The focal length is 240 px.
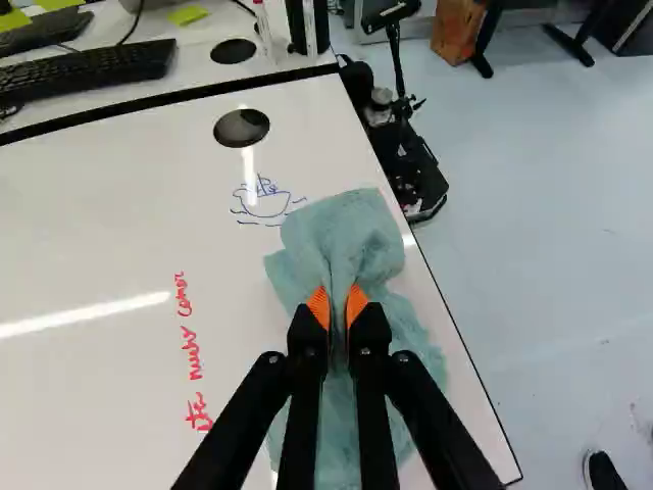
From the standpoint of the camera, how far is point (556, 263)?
3.599 feet

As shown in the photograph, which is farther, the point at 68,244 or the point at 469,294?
the point at 469,294

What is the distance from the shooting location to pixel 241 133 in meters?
0.39

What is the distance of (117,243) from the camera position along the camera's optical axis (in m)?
0.30

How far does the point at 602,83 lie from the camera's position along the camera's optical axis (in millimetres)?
1654

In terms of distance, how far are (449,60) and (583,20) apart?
5.149 feet

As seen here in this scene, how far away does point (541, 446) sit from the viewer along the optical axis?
82.0cm

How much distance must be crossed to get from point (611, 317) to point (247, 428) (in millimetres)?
1506

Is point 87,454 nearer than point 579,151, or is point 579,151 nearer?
point 87,454

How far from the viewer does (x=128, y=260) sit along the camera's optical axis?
0.29 meters

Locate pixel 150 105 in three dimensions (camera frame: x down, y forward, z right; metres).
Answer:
(-0.268, 0.432, -0.333)

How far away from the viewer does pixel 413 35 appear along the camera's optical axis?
6.117ft

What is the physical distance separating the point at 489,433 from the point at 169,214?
0.43 m

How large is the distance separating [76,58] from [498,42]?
8.589 ft

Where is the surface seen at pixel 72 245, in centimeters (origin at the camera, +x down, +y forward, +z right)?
(-1.1, 30.5, -33.6)

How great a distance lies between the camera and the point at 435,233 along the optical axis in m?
1.17

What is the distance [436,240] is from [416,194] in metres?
0.24

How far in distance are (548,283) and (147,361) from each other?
1394mm

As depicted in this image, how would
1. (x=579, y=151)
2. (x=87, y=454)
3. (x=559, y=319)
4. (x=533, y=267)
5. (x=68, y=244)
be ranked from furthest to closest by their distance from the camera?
(x=579, y=151)
(x=533, y=267)
(x=559, y=319)
(x=68, y=244)
(x=87, y=454)

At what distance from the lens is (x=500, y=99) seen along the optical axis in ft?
5.17

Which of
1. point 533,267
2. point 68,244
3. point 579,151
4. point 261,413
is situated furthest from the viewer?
point 579,151

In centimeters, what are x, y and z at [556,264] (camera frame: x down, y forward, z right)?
(4.8, 109.5, 100.8)

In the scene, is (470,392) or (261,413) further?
(470,392)
